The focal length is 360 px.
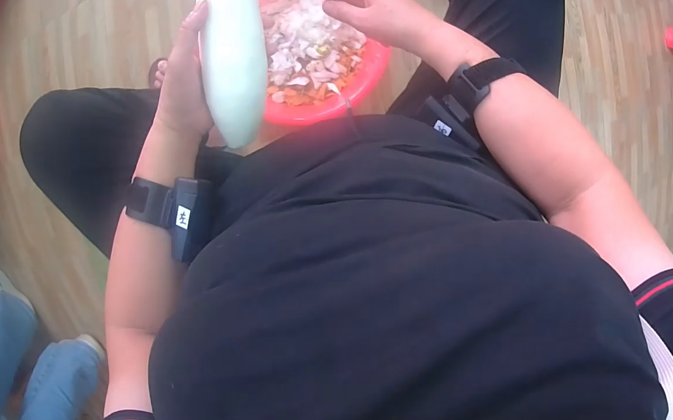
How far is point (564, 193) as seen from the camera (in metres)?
0.245

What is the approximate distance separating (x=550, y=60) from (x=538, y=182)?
0.156 meters

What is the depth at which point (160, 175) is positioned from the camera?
0.285 m

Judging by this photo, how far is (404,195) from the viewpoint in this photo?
222 mm

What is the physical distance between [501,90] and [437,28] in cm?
8.1

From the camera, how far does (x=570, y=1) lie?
64.5cm

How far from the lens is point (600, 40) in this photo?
2.229 ft

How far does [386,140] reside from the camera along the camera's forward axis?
27.2 cm

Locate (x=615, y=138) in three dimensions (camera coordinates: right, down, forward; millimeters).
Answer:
(769, -180, 767)

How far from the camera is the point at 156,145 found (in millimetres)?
285

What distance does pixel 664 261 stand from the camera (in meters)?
0.162

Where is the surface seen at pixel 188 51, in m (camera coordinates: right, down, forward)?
(-0.129, -0.123, 0.260)

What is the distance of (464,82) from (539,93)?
6.4 centimetres

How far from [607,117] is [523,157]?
77.6cm

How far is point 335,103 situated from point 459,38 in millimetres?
386

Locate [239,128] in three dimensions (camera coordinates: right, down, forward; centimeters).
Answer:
(-8.9, -7.0, 30.9)

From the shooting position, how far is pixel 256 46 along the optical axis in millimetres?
286
